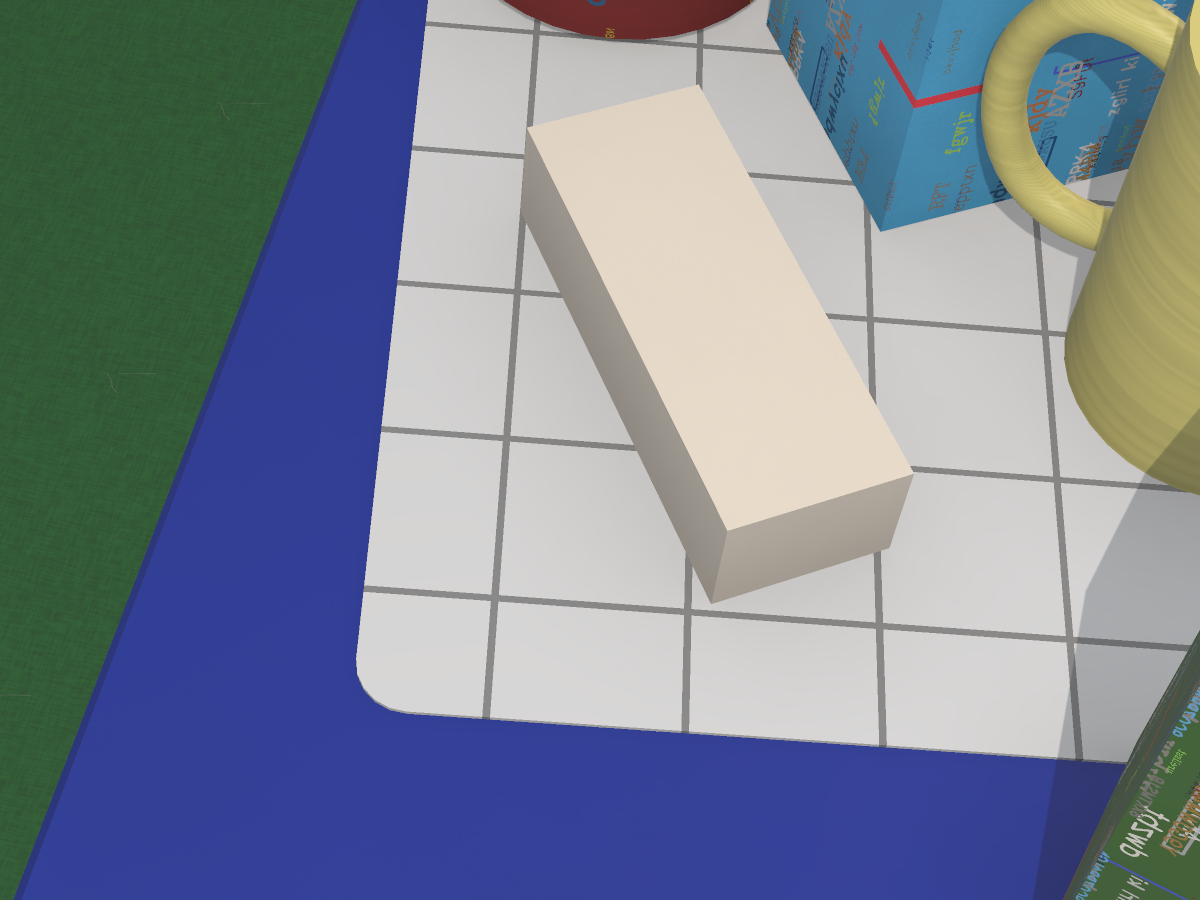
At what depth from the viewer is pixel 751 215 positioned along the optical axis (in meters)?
0.523

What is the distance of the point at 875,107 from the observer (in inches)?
21.41

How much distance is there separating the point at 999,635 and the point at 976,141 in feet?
0.379

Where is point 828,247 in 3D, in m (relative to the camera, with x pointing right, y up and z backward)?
(0.053, 0.047, -0.557)

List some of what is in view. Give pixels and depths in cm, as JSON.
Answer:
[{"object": "block", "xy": [711, 344], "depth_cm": 50.3}]

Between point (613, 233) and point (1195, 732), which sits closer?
point (1195, 732)

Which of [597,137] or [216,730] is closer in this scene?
[216,730]

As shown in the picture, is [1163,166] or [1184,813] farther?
[1163,166]

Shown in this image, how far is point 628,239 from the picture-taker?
1.695 ft

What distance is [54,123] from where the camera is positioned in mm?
1557

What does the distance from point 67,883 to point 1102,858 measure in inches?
7.57

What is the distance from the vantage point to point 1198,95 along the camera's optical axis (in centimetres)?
45.6

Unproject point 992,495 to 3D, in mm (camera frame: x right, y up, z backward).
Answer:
(85, -10, -521)

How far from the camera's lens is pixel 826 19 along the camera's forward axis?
1.829 feet

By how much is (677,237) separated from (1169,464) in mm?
117

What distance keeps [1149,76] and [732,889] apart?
212mm

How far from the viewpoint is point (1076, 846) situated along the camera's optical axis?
477 mm

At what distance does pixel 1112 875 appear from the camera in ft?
1.337
